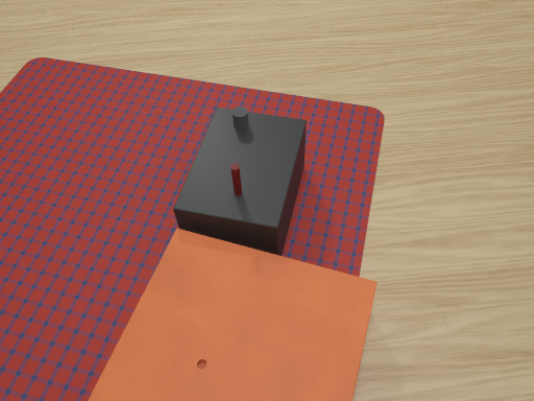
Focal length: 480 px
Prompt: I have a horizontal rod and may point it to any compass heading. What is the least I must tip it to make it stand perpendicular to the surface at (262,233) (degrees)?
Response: Approx. 0°

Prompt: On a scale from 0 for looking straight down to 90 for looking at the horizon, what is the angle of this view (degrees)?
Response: Approx. 37°

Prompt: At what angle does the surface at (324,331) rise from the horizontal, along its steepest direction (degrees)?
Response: Approx. 0°

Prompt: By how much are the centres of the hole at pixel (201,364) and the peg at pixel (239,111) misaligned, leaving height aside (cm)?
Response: Approx. 16 cm

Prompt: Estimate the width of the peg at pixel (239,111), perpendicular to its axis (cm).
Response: Approx. 1 cm

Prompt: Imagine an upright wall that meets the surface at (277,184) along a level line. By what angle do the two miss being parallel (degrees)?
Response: Approx. 90°

